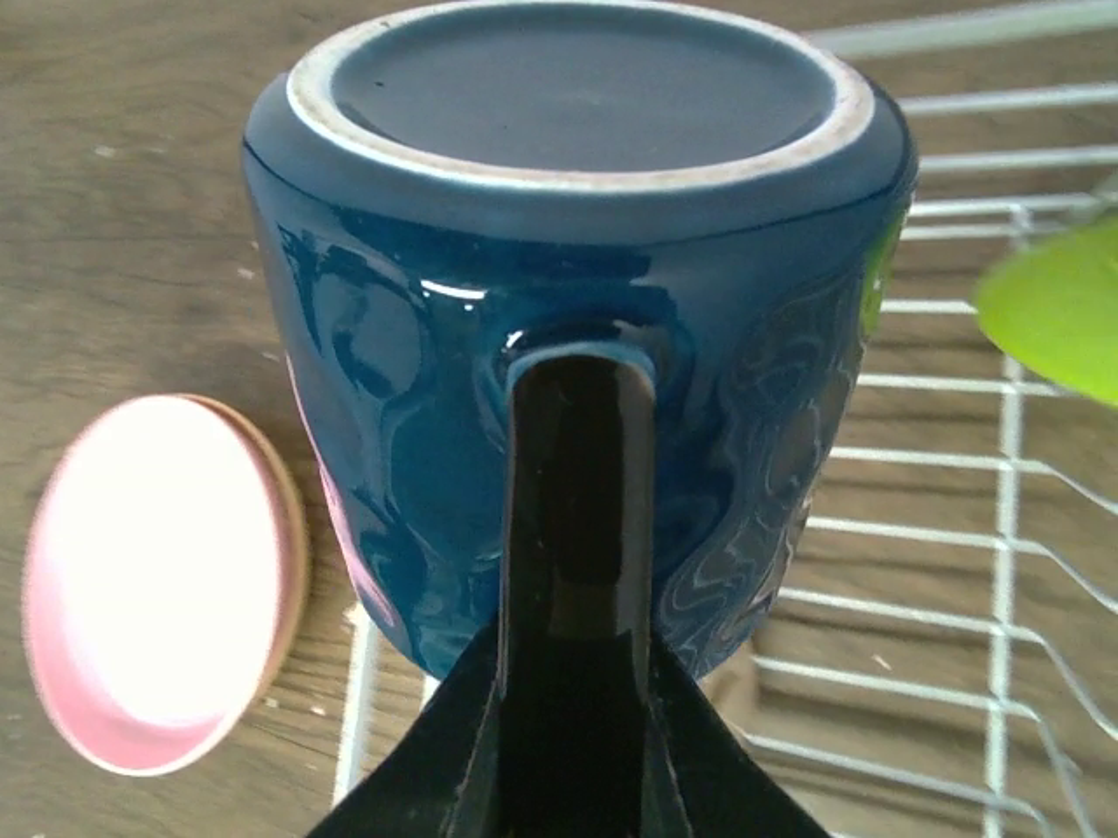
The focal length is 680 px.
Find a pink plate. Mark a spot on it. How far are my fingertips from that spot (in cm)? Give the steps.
Where the fingertips would meet: pixel (566, 664), depth ≈ 9.5 cm
Pink plate: pixel (165, 576), depth ≈ 40.5 cm
Forward = object depth − fingertip depth = 40.5 − 9.5 = 31.0 cm
Right of the fingertips ≈ -23.6 cm
Down from the fingertips ≈ 6.0 cm
Straight-line distance = √(forward² + right² + down²) = √(31.0² + (-23.6)² + 6.0²) = 39.4 cm
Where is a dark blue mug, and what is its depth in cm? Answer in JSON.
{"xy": [549, 236], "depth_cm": 8.2}
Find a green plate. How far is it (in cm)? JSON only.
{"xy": [1045, 304], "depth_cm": 20.1}
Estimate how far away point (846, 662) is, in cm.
28.5
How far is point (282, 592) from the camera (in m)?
0.343
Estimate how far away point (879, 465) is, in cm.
29.0
